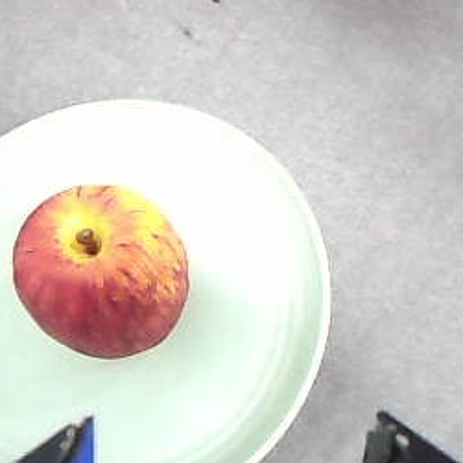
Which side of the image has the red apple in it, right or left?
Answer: left
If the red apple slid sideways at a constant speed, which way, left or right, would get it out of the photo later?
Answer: right
